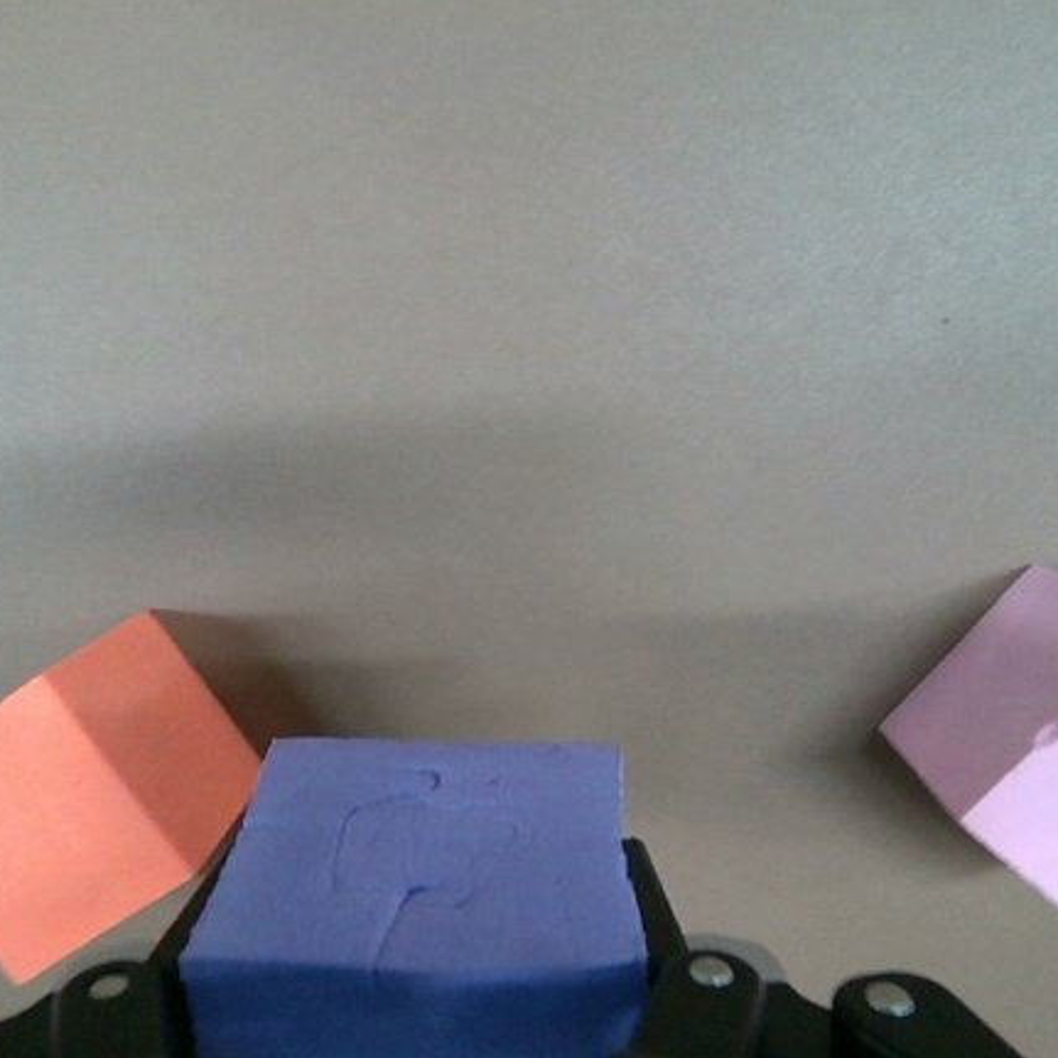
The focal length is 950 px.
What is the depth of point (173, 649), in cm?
27.9
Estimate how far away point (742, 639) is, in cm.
26.4
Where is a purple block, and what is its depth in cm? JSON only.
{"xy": [420, 943], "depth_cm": 11.5}
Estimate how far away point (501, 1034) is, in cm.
11.2
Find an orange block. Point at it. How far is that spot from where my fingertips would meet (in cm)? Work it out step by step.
Where the fingertips would meet: at (436, 877), depth ≈ 16.4 cm
Orange block: at (96, 786), depth ≈ 22.8 cm
Ahead = object depth - fingertip depth = 22.8 - 16.4 = 6.4 cm
Right of the fingertips ≈ -8.6 cm
Down from the fingertips ≈ 0.2 cm
Distance = √(ahead² + right² + down²) = √(6.4² + (-8.6)² + 0.2²) = 10.7 cm
